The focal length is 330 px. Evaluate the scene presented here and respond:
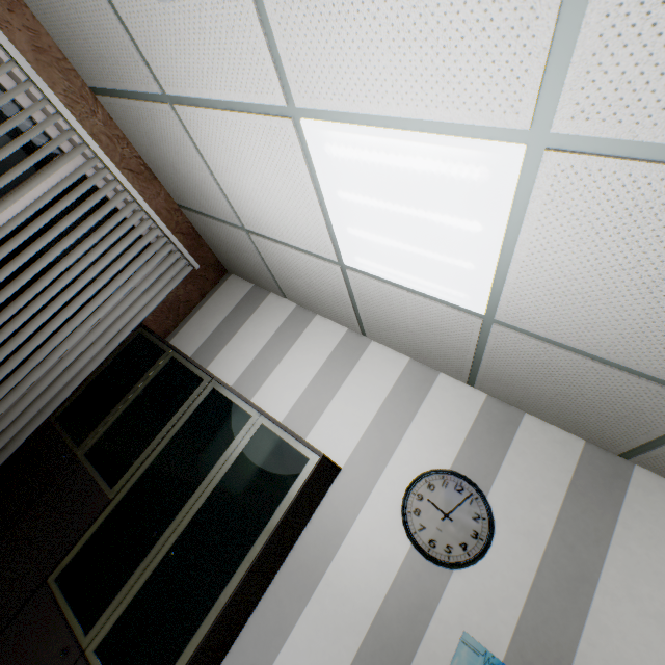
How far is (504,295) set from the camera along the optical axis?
161 centimetres

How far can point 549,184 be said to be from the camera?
3.57 feet

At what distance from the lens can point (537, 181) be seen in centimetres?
110

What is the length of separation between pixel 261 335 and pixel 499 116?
2.81m

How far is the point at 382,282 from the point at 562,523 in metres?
1.90

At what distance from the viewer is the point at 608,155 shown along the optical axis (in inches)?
37.2

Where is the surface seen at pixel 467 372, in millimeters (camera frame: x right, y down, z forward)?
(1004, 298, 2480)

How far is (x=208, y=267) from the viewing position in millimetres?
3816

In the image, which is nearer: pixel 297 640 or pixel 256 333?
pixel 297 640

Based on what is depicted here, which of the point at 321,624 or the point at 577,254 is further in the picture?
the point at 321,624

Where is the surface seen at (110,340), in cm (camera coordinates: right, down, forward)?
(-213, 7, 319)

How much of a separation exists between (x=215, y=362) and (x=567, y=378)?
2.95 metres

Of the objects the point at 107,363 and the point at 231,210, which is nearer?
the point at 231,210

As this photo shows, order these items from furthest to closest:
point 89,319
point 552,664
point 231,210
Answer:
point 89,319 > point 231,210 > point 552,664

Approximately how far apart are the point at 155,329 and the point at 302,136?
2832mm

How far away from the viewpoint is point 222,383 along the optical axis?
8.39 ft

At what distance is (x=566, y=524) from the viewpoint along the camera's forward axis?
2.08m

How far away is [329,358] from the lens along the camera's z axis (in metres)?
3.10

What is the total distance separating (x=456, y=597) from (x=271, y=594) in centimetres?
121

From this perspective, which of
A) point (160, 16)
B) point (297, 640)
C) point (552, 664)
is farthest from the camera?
point (297, 640)

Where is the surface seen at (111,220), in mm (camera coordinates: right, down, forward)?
(-1830, -926, 2756)

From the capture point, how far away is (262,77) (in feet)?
4.65

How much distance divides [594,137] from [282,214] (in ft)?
5.56
